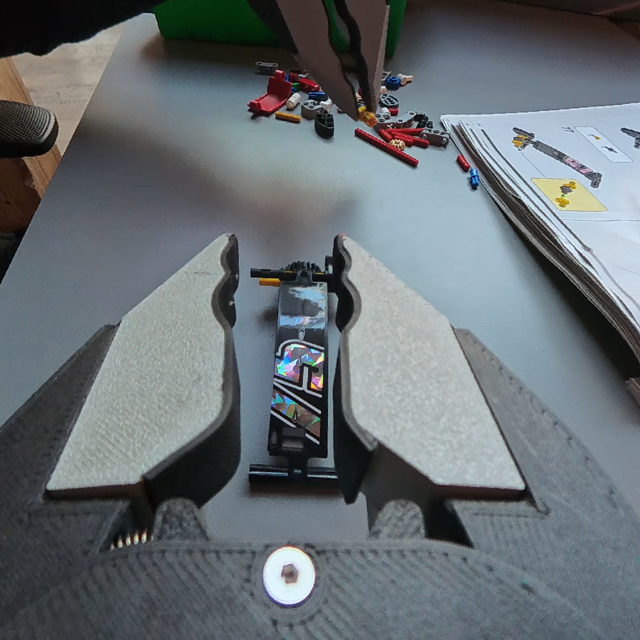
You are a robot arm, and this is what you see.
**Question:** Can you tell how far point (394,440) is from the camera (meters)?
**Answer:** It's about 0.073 m away.

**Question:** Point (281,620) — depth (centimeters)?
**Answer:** It's 4.9 cm away.

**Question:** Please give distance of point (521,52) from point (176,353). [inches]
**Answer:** I get 20.7 in.

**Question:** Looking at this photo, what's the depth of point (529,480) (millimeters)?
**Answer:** Somewhere near 70 mm.

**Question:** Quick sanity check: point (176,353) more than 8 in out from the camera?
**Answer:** no

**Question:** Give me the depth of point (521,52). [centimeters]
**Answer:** Depth: 44.9 cm.

